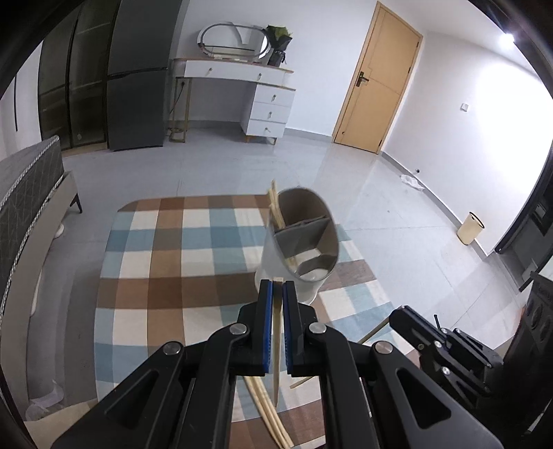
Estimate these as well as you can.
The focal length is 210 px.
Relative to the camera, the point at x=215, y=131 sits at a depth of 1.8 meters.
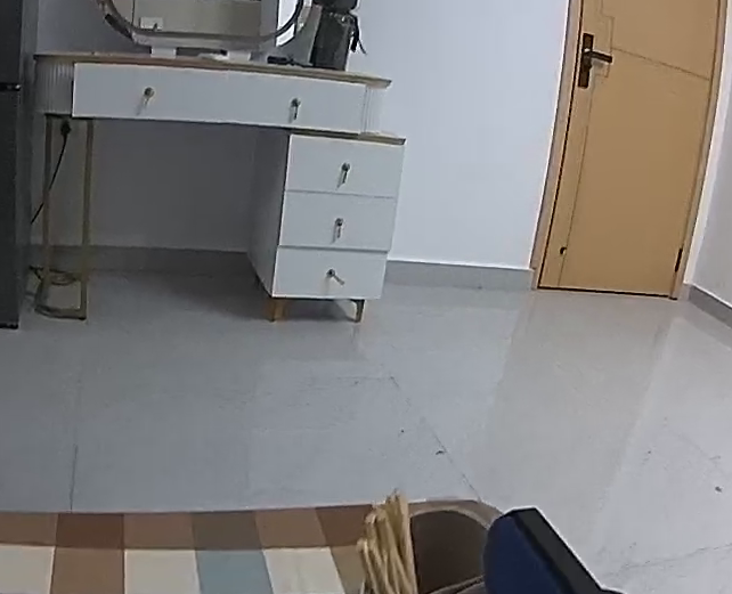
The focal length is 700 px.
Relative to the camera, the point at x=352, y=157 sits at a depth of 1.9 meters.
